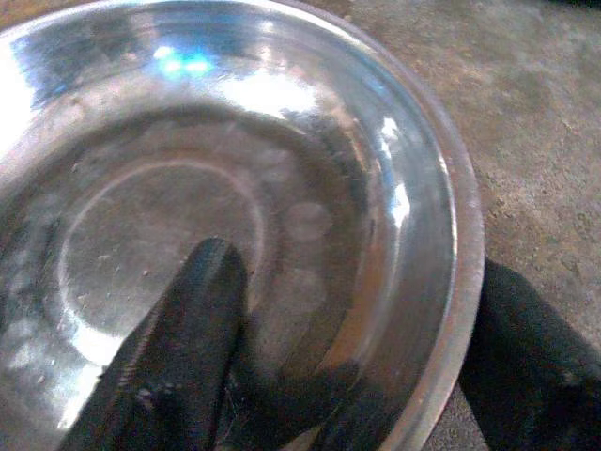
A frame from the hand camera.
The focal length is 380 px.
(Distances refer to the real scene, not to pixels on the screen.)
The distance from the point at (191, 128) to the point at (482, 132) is eleven centimetres.
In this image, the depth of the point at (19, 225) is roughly twelve centimetres.
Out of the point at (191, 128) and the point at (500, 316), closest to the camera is the point at (500, 316).
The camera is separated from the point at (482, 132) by fourteen centimetres.
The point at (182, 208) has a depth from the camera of thirteen centimetres.
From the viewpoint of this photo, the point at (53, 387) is ten centimetres away.
